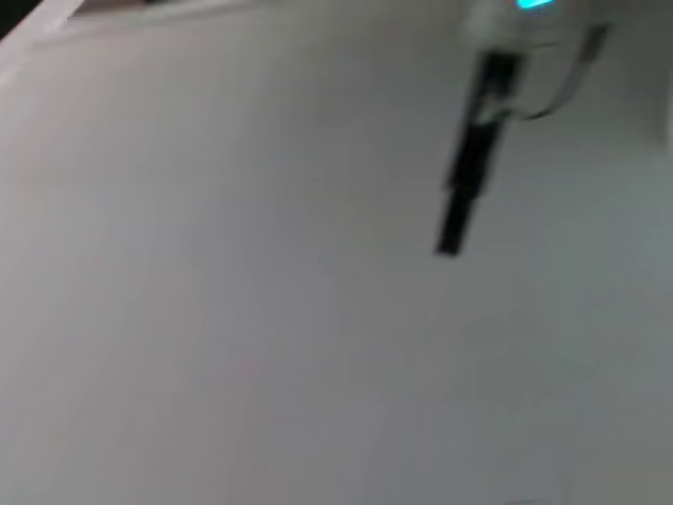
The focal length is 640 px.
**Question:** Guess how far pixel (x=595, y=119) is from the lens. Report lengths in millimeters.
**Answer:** 551mm

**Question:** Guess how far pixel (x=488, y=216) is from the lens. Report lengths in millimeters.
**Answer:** 529mm

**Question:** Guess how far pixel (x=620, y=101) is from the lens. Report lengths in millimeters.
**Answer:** 554mm

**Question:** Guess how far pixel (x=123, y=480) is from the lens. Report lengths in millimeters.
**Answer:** 490mm

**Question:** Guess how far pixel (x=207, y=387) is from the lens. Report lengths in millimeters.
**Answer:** 517mm

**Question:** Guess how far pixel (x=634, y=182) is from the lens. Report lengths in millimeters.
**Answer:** 507mm

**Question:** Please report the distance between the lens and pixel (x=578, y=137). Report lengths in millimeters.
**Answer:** 546mm

